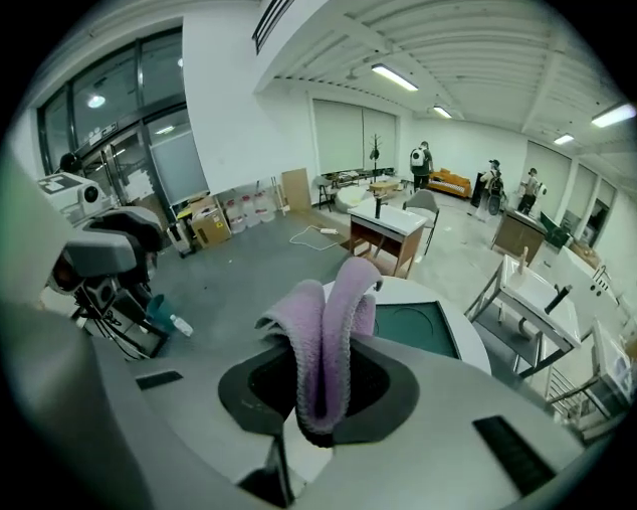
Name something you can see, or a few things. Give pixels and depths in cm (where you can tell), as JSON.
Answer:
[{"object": "round white table", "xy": [416, 292], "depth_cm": 36.5}, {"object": "fluffy lilac cloth", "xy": [324, 350]}, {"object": "flat dark-teal box", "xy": [416, 324], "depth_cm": 23.1}]

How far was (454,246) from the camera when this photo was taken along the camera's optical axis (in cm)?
191.6

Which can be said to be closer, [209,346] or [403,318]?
[403,318]

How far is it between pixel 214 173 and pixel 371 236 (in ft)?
9.329

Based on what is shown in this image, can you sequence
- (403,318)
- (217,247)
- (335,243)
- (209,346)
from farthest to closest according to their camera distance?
(217,247) > (335,243) > (209,346) > (403,318)

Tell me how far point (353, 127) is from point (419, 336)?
475.8 cm

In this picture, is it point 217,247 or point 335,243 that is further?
point 217,247

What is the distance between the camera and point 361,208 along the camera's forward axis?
137.1cm

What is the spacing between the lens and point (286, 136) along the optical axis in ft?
8.532

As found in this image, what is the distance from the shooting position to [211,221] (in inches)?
79.23

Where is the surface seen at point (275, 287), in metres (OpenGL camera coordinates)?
(-0.390, -0.294, -1.341)

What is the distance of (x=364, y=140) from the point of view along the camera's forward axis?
3.641 metres

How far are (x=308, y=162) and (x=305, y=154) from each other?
191mm

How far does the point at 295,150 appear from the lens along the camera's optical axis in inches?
111.69

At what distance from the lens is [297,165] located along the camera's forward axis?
300.8cm

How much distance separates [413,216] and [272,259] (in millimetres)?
1495

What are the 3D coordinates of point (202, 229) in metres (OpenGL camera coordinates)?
(-1.771, 0.386, -1.981)

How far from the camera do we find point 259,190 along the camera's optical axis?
248.3 centimetres
